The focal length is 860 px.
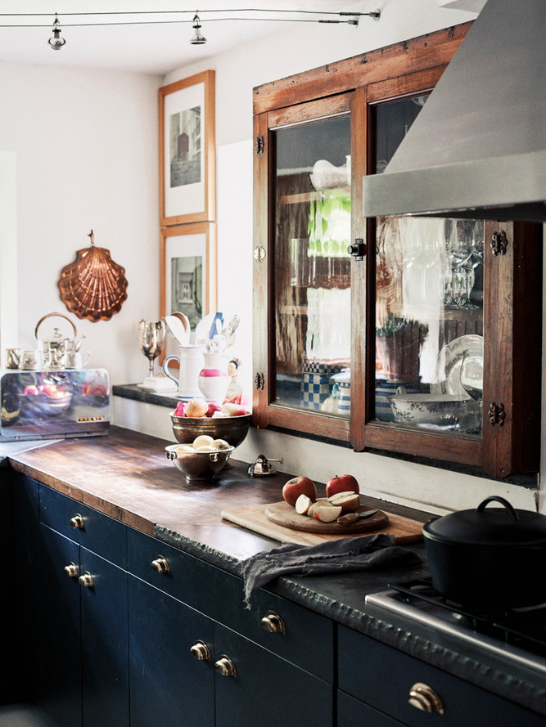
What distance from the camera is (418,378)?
2373 mm

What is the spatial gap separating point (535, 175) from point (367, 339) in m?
1.16

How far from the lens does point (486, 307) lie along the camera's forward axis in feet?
6.87

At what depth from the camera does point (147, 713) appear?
2475 mm

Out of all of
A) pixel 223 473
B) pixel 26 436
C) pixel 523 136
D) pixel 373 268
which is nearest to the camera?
pixel 523 136

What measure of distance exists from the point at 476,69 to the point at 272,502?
1.39 metres

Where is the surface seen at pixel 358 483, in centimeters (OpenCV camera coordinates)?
(25, 36, 258)

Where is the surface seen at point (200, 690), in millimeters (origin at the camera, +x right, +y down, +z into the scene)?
(-187, 839, 2211)

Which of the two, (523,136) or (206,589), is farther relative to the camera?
(206,589)

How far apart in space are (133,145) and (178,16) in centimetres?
118

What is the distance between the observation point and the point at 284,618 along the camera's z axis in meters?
1.88

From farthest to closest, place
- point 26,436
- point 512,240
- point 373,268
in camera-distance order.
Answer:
point 26,436, point 373,268, point 512,240

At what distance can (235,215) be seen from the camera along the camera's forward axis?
374 cm

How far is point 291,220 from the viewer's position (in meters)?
2.86

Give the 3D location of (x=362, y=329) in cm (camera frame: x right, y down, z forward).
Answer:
(26, -10, 251)

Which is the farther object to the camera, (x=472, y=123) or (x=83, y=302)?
(x=83, y=302)

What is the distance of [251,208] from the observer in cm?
374

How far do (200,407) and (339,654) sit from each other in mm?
1454

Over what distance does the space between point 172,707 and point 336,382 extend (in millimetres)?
1060

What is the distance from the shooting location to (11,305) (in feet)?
13.0

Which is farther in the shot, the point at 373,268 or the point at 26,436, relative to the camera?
the point at 26,436

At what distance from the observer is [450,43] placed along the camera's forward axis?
2.16m

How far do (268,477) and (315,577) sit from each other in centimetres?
112
